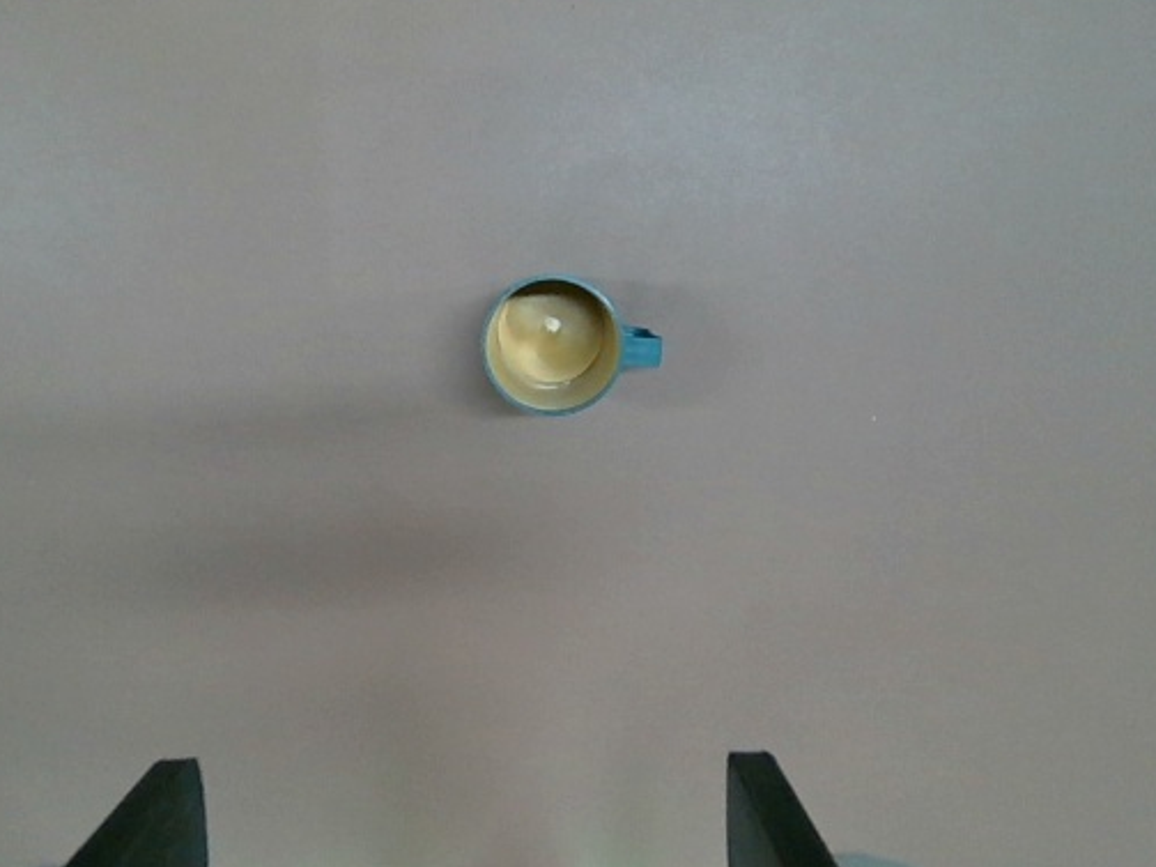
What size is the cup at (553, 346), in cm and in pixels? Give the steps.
True size ≈ 9.2 cm
Endpoints: (493, 383), (615, 309)
Size in the image = √((615 - 493)² + (383 - 309)²) = 143 px
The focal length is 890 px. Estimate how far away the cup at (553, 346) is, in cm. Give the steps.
Distance from the camera = focal length · true size / size in the image = 890 · 9.2 / 143 = 57.3 cm
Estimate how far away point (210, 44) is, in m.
0.572
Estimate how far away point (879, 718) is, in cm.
66.3
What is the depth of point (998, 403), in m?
0.608
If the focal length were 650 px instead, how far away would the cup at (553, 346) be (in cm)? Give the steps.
Distance from the camera = focal length · true size / size in the image = 650 · 9.2 / 143 = 41.8 cm
